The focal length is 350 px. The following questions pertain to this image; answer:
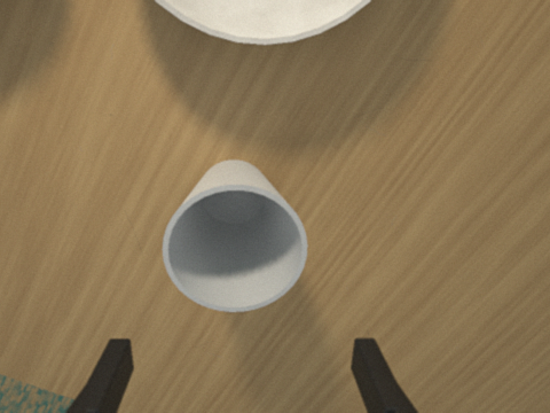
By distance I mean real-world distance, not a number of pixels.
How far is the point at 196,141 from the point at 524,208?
27.7 centimetres

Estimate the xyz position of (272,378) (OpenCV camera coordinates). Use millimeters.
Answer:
(-3, 172, 352)

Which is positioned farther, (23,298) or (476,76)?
(23,298)

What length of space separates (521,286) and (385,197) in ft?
0.55

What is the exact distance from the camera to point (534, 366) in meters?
0.39

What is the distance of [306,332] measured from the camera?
0.33 metres

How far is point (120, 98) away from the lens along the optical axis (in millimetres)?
237

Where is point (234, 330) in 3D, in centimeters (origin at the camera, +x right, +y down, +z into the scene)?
(-3.8, 11.6, 32.4)

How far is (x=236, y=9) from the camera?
21.0 centimetres

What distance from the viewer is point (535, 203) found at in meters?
0.31

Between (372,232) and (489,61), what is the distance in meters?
0.15

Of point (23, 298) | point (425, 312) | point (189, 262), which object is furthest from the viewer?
point (425, 312)

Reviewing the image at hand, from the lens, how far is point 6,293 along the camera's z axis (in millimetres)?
282

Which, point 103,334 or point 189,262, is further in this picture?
point 103,334

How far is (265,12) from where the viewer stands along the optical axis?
0.21m

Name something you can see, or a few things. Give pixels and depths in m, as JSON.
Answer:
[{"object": "cup", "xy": [234, 241], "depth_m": 0.258}]

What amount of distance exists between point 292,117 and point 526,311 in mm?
299

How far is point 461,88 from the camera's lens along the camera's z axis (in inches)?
10.42
